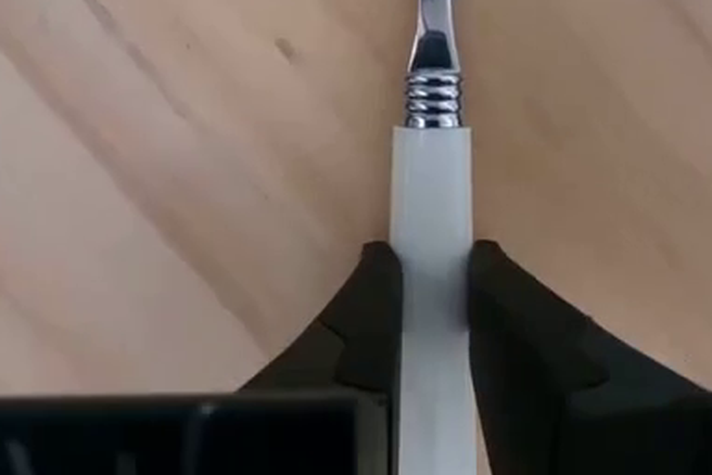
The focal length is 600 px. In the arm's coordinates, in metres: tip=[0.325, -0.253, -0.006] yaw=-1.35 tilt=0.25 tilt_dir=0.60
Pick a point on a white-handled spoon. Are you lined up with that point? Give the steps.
White-handled spoon: pixel (432, 199)
Where the gripper would land: (441, 265)
Error right in the picture ~ -0.001 m
Error up in the picture ~ 0.015 m
Picture right, in the arm's axes = (cos(yaw), sin(yaw)) = (cos(-1.35), sin(-1.35)) = (0.219, -0.976)
Picture up, in the arm's axes = (-sin(yaw), cos(yaw)) = (0.976, 0.219)
Move = error right * picture right + error up * picture up = -0.001 * (0.219, -0.976) + 0.015 * (0.976, 0.219) = (0.014, 0.004) m
Goal = tip + move = (0.325, -0.253) + (0.014, 0.004) = (0.339, -0.249) m
Distance to move = sqrt(0.014**2 + 0.004**2) = 0.015 m
Lined up (within 0.02 m)? 0.015 < 0.02, so yes
